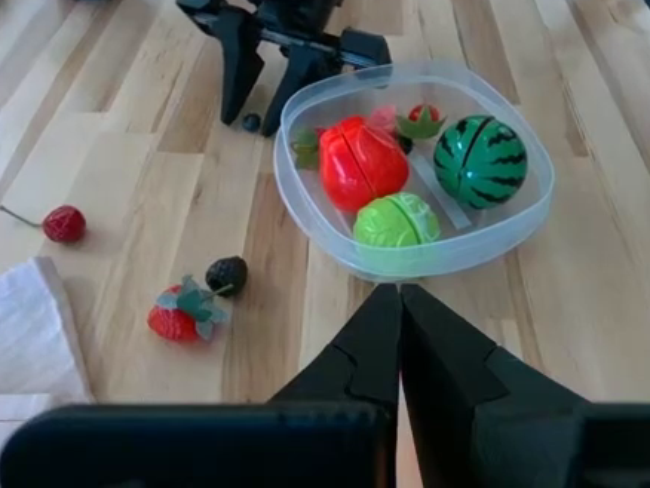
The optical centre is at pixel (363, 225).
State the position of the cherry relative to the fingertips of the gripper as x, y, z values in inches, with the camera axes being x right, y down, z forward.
(-8.1, -0.8, 8.0)

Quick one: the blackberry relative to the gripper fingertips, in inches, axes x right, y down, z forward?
(-3.7, 0.4, 7.3)

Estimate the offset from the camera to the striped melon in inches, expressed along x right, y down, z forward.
(2.9, -1.6, 11.8)

